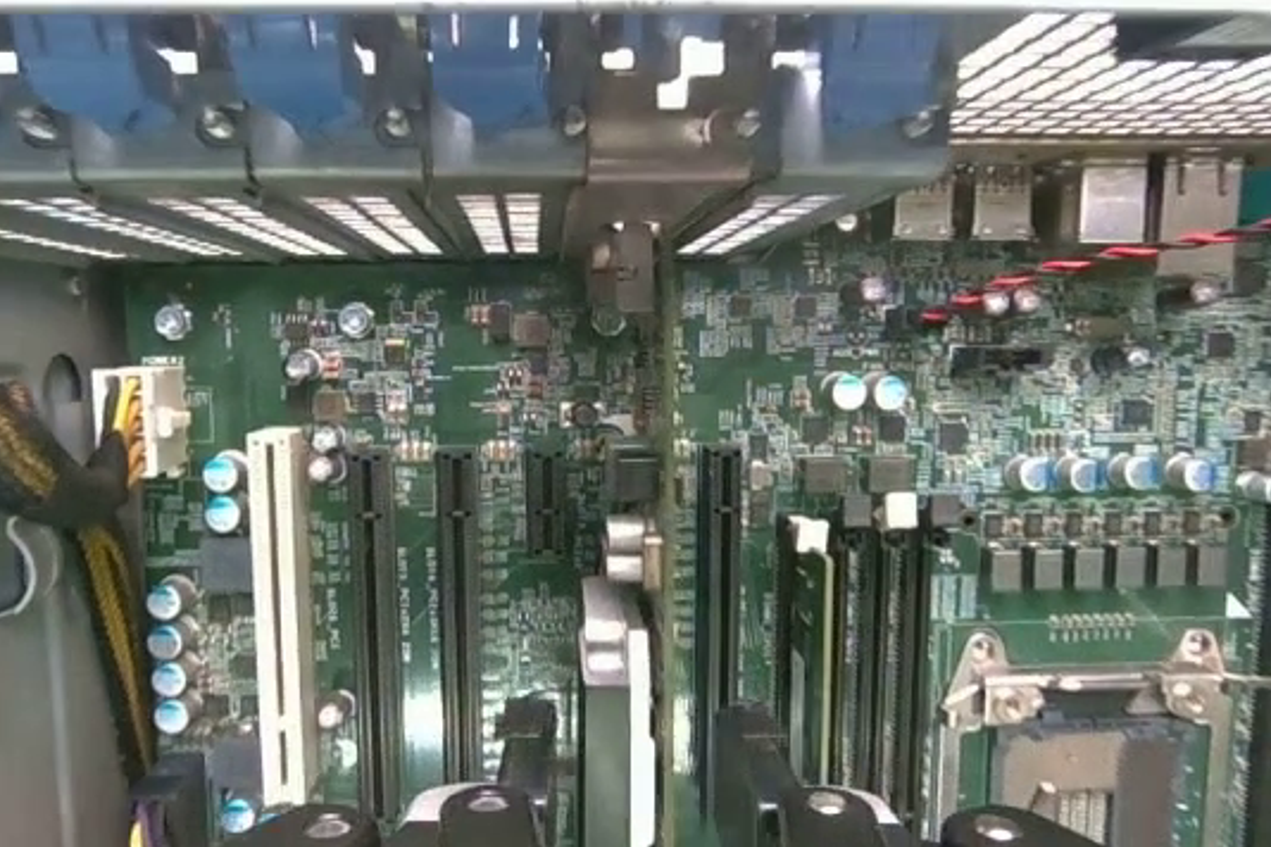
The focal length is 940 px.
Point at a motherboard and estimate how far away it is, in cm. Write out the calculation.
Location: (927, 493)
Edge pixels: (153, 652), (1267, 542)
Size in the image = sqrt((1267 - 153)^2 + (652 - 542)^2) = 1119 px
True size ≈ 27.2 cm
Distance from the camera = focal length * true size / size in the image = 940 * 27.2 / 1119 = 22.8 cm
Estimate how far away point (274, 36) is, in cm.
9.1
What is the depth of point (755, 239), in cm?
18.2
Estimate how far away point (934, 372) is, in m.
0.22
